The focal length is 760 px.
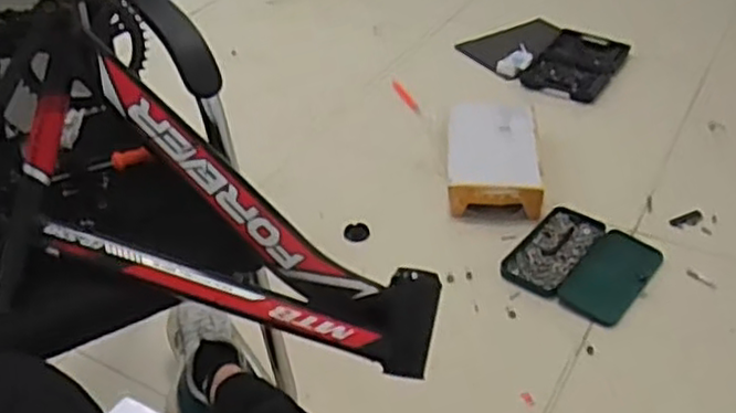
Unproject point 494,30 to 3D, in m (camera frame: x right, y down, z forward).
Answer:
(0.374, -0.521, 2.237)

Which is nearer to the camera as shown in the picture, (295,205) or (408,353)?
(408,353)

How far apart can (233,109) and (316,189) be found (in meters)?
0.365

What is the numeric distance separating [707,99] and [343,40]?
1021 millimetres

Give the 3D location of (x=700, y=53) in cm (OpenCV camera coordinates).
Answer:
(92.7, -42.7, 211.2)

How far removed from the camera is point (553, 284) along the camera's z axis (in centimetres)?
142.6

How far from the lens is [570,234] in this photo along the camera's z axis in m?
1.530

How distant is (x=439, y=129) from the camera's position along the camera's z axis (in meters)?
1.825

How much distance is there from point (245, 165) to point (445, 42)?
0.783 metres

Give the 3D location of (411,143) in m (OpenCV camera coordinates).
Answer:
(0.104, -0.151, 1.802)

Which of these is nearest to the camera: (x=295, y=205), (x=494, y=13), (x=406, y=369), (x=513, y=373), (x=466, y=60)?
(x=406, y=369)

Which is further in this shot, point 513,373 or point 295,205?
point 295,205

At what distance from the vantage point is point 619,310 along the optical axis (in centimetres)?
136.4

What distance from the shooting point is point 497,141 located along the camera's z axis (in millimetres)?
1693

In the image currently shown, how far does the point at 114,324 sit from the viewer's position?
84.6 cm

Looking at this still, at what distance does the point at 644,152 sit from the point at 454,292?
2.101ft

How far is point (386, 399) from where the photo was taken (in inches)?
48.35

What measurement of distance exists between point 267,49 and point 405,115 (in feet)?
1.816

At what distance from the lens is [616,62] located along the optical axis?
2046mm

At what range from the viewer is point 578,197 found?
1633 millimetres

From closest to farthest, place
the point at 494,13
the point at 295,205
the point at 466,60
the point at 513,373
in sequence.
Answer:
the point at 513,373
the point at 295,205
the point at 466,60
the point at 494,13

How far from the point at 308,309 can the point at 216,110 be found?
0.260 metres

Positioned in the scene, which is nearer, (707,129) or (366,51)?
(707,129)
